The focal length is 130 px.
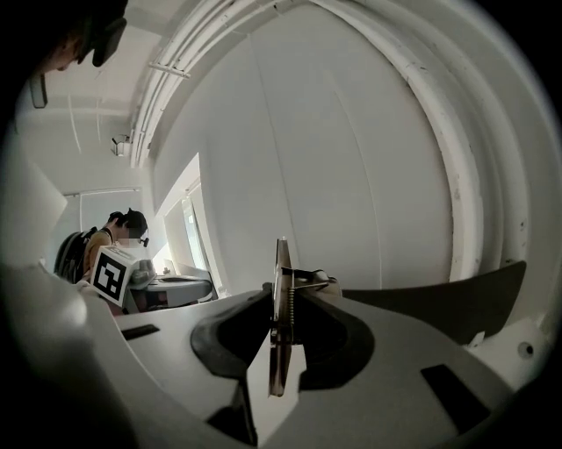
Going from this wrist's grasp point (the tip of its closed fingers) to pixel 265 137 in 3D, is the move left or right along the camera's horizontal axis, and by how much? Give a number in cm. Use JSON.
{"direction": "left", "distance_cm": 6.0}

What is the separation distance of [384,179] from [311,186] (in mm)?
213

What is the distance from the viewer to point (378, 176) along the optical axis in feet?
0.998

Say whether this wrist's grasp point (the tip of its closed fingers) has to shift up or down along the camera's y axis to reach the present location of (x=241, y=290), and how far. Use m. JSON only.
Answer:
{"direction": "down", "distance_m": 0.309}

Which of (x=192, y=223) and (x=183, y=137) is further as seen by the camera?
(x=192, y=223)

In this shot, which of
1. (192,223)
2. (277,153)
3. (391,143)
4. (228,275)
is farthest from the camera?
(192,223)

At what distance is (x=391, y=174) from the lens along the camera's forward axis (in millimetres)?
285

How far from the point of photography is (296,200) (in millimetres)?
440

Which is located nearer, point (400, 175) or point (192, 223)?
point (400, 175)

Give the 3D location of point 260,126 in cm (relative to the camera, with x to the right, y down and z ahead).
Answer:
(-9.2, -40.4, 47.7)

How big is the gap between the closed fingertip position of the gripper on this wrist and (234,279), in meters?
0.658

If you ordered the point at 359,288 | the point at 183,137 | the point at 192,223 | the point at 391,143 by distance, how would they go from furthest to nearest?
the point at 192,223 > the point at 183,137 > the point at 359,288 > the point at 391,143

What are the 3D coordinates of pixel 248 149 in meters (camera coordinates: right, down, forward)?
(-0.148, -0.321, 0.521)

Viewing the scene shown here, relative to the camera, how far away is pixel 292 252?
1.542 ft

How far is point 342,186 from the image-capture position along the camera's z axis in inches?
14.16

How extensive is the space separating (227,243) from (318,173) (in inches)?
21.29

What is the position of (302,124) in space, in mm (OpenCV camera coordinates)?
(69, -339, 391)

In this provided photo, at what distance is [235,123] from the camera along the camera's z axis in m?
0.545

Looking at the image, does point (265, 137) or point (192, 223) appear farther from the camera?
point (192, 223)

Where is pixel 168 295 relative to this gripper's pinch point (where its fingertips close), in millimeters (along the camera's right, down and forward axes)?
(-161, 54, 39)

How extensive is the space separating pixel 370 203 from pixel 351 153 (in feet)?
0.501

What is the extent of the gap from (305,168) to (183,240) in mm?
1662

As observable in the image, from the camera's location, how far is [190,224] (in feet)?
4.063

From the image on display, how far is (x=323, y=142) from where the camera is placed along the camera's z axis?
1.204 feet

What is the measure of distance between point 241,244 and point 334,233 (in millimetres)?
409

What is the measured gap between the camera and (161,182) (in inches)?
53.07

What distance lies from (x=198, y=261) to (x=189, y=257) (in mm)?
207
